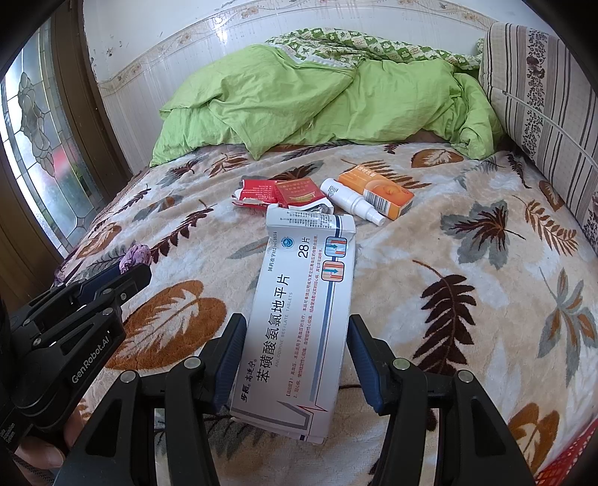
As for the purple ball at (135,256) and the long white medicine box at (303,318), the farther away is the purple ball.
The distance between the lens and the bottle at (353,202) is 11 in.
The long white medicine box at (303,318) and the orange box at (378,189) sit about 9 in from each other.
